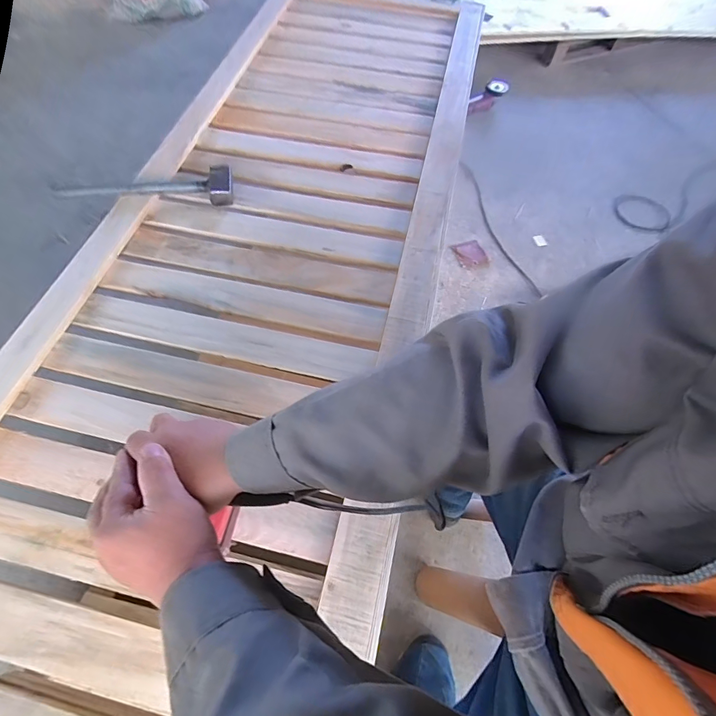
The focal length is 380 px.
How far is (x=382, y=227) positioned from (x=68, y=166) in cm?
158.3

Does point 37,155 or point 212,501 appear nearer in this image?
point 212,501

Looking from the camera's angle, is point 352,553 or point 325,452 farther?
point 352,553

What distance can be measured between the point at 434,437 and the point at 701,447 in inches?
5.92

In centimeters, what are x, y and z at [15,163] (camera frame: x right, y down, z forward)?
(-140.3, -79.7, 156.0)

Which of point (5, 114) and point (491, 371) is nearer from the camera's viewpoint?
point (491, 371)

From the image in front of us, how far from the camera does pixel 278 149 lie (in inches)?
31.04

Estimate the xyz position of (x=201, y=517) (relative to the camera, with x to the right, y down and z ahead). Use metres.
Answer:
(-0.131, 0.134, 0.318)

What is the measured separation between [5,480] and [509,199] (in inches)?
64.79

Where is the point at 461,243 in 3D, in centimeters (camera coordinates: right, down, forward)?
(37.1, -40.9, 136.1)

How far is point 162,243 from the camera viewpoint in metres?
0.686

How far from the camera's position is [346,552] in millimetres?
438

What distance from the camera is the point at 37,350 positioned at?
1.880 feet

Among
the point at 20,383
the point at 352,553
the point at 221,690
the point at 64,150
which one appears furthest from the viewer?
the point at 64,150

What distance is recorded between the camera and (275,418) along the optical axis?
0.334m

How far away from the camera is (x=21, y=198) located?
133.2 centimetres

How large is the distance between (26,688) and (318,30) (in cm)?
133.2

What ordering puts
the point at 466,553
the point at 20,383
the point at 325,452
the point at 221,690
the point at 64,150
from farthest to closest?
the point at 64,150, the point at 466,553, the point at 20,383, the point at 325,452, the point at 221,690

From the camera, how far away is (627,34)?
182.8cm

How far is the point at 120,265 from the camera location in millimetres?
662

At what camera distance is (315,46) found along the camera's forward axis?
0.951m

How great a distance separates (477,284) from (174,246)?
3.137 ft

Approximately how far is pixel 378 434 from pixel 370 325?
0.323 metres
